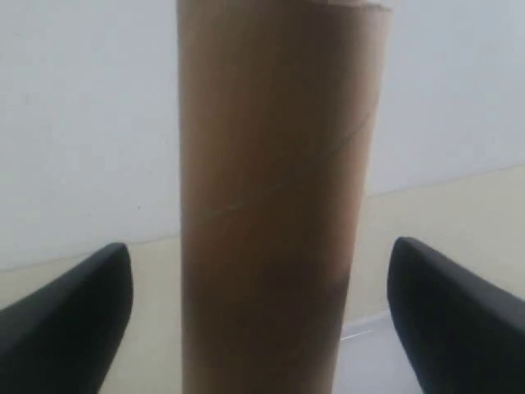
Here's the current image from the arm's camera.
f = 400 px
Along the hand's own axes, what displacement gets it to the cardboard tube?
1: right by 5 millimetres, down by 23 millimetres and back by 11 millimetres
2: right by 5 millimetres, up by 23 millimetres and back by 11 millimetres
2

